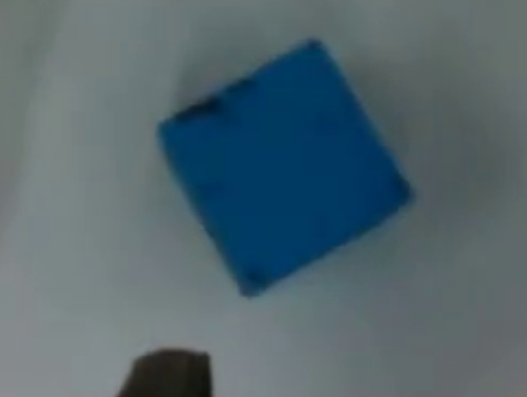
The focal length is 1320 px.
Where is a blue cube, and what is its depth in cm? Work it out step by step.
Position in the image: (284, 164)
Opposite edges: (198, 215), (366, 117)
Size in the image = sqrt((366 - 198)^2 + (215 - 117)^2) = 194 px
True size: about 5.0 cm
Depth = focal length * true size / size in the image = 1320 * 5.0 / 194 = 34.0 cm
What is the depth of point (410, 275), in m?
0.385
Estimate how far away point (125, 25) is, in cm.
39.9
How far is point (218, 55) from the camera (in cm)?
39.8
